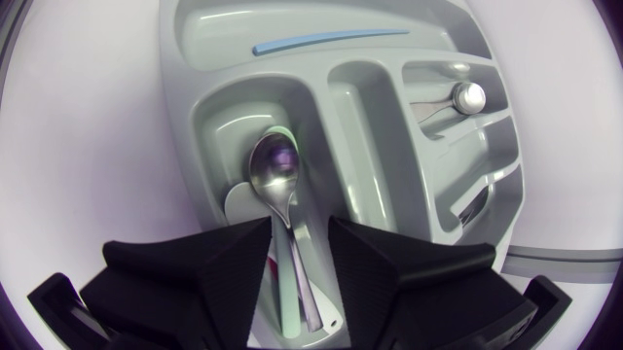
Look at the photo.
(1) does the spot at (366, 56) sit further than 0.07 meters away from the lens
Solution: Yes
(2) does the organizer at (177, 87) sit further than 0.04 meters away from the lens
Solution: Yes
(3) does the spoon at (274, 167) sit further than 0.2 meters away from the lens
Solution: No
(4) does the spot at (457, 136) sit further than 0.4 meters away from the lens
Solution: No
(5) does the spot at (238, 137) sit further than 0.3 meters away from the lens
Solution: No
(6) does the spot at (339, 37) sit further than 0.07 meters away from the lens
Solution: Yes
